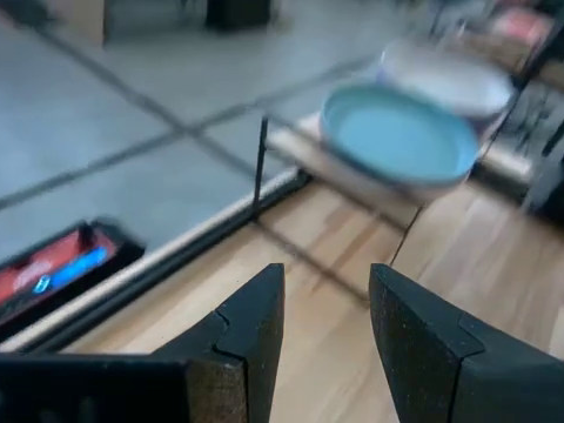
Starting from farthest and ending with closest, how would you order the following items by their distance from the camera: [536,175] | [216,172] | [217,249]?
1. [216,172]
2. [536,175]
3. [217,249]

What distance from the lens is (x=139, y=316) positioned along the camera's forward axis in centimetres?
42.4

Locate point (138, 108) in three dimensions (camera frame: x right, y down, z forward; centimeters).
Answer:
(-91.9, -65.7, 246.8)

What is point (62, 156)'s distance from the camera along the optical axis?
78.54 inches

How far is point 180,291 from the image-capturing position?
45.5cm

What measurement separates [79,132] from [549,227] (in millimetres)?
2270

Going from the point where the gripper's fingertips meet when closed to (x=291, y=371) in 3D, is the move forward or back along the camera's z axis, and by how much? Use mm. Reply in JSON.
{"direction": "forward", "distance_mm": 292}

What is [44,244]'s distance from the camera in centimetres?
99.4

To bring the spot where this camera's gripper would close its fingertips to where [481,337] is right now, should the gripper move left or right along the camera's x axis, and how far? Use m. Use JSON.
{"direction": "right", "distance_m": 0.019}

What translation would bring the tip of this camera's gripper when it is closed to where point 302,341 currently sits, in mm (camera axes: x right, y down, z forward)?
(9, 127, 320)

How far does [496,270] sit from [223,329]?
1.957 feet

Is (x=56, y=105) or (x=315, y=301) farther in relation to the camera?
(x=56, y=105)

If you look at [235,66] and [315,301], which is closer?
[315,301]

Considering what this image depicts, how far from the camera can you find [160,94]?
2.65m

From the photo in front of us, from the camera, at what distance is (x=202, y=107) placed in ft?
8.52

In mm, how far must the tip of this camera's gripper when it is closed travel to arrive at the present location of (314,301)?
375

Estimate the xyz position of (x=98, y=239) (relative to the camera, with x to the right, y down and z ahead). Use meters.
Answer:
(-0.512, 0.077, 1.077)

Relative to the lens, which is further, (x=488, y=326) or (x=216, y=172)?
(x=216, y=172)

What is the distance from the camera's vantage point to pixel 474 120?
0.51m

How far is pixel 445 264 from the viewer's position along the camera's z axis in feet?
1.81

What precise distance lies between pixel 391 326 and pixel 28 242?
5.918 feet

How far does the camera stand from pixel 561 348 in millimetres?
469

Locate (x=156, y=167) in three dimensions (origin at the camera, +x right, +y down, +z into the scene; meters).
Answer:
(-0.659, -0.232, 2.035)

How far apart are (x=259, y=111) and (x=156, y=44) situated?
131.2 centimetres

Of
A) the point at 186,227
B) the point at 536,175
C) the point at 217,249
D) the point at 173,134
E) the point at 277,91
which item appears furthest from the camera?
the point at 277,91

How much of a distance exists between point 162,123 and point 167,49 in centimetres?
121.6

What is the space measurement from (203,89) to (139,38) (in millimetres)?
1048
